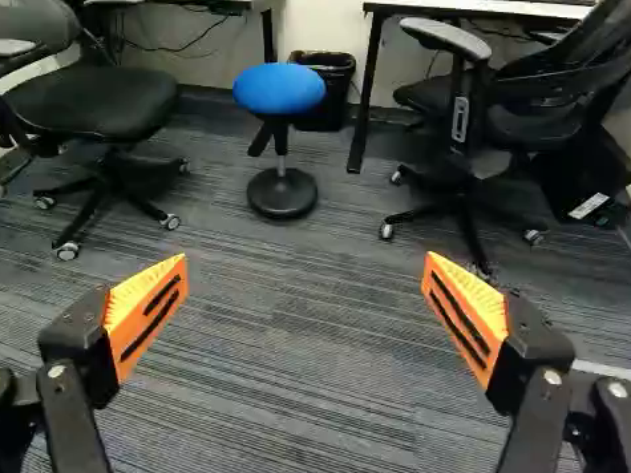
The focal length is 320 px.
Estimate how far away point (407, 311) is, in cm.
107.0
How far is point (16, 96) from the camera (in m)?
1.00
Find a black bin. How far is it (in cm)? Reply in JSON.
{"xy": [336, 67], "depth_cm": 168.6}
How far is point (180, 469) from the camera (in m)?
0.76
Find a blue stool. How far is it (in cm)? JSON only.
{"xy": [278, 91], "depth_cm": 103.1}
